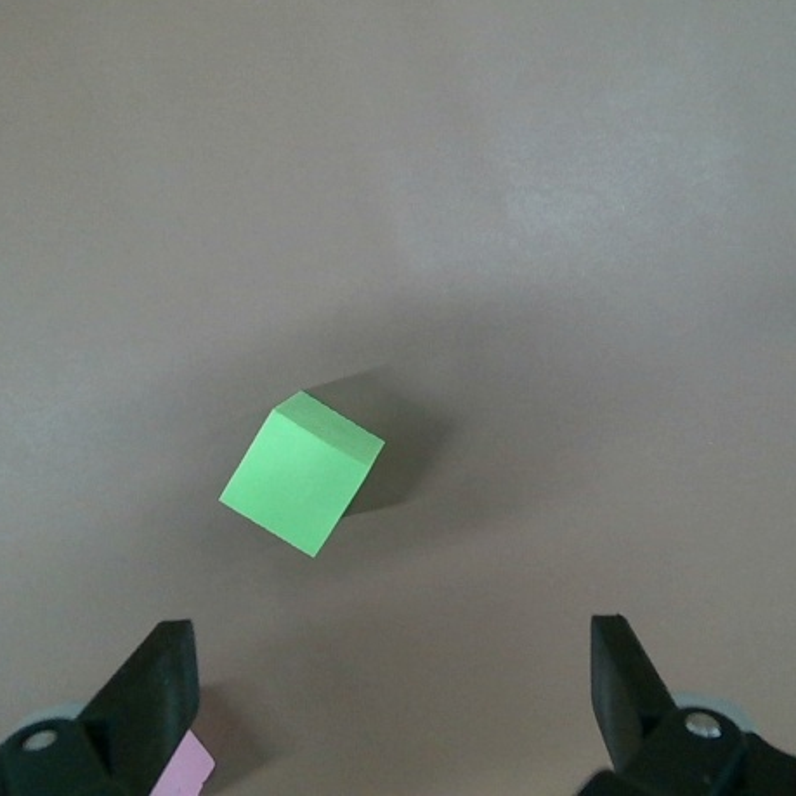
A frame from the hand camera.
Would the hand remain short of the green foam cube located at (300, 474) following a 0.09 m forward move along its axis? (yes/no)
yes
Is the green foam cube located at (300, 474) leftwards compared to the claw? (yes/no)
yes
